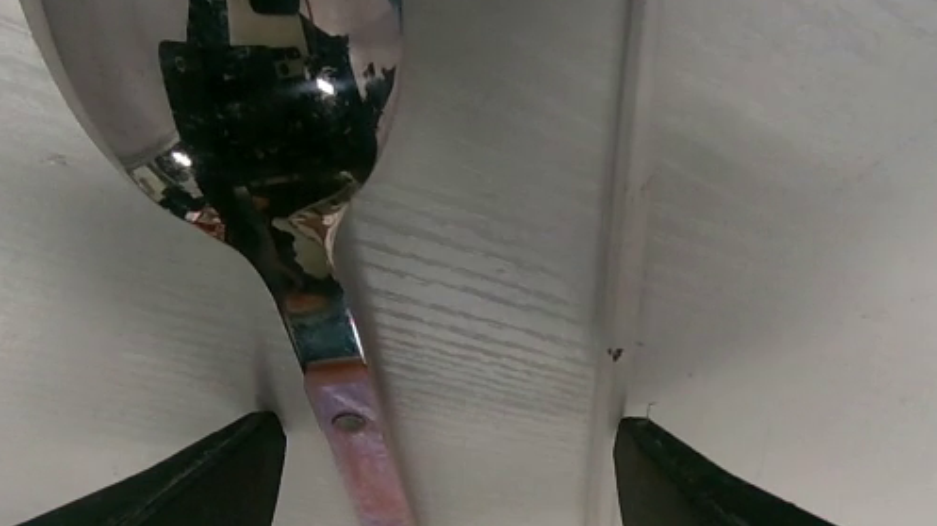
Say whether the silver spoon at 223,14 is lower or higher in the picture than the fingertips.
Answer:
In the picture, the silver spoon at 223,14 appears higher than the fingertips.
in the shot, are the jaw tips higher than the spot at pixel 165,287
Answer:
No.
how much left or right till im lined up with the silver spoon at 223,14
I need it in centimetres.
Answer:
2.4 centimeters to the left or so.
